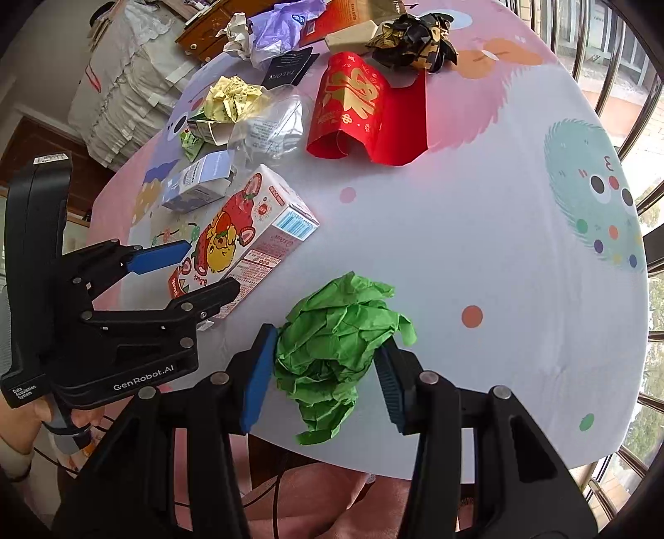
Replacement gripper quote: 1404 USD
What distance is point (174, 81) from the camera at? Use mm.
Maybe 1125 mm.
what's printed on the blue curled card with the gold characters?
The card is red, not blue.
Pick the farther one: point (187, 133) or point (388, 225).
Point (187, 133) is the farther one.
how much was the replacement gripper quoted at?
1404 USD
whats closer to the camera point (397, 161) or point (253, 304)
Point (397, 161).
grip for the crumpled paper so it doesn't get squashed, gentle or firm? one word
Gentle
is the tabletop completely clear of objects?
No, there are several items on it.
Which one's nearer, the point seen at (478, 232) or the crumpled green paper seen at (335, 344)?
The crumpled green paper is the nearer one.
